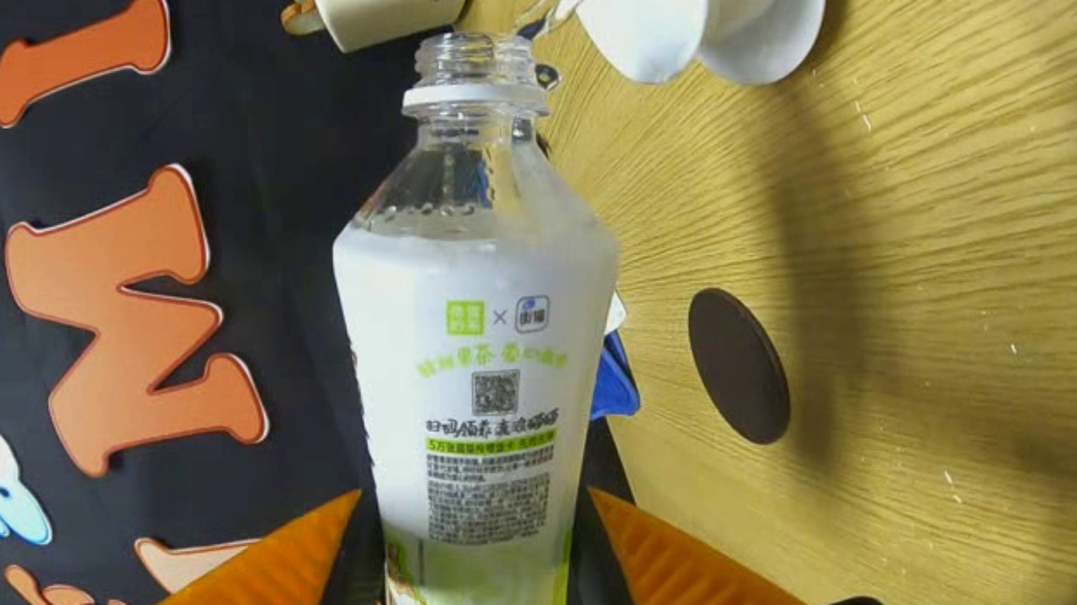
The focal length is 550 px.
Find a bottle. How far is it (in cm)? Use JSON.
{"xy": [474, 255], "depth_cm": 8.9}
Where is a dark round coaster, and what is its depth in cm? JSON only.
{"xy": [736, 354], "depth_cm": 24.4}
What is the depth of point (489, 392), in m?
0.095
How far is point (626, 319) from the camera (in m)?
0.402
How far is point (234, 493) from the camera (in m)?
0.569
